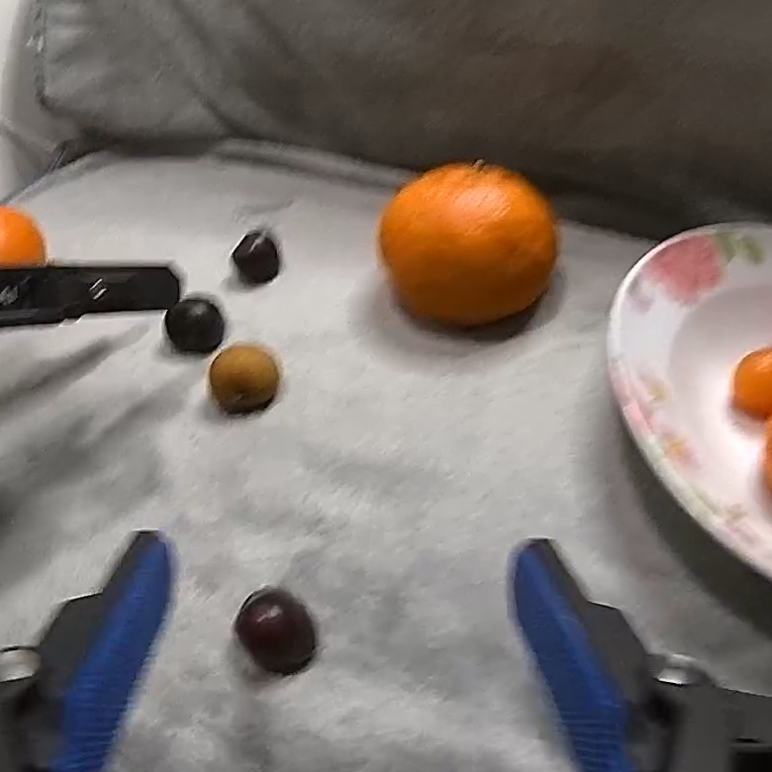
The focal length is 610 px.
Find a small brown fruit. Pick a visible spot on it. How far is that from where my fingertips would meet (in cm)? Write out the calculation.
Where the fingertips would meet: at (341, 556), depth ≈ 12.9 cm
Small brown fruit: at (241, 377), depth ≈ 22.1 cm
Forward = object depth − fingertip depth = 22.1 − 12.9 = 9.2 cm
Right of the fingertips ≈ -3.6 cm
Down from the fingertips ≈ -4.0 cm
Straight-line distance = √(forward² + right² + down²) = √(9.2² + (-3.6)² + (-4.0)²) = 10.7 cm
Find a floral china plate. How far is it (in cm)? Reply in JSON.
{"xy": [704, 301], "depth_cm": 20.8}
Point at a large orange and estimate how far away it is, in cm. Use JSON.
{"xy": [467, 239], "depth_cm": 21.1}
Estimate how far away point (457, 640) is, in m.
0.154
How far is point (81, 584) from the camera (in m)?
0.184
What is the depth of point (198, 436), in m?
0.225
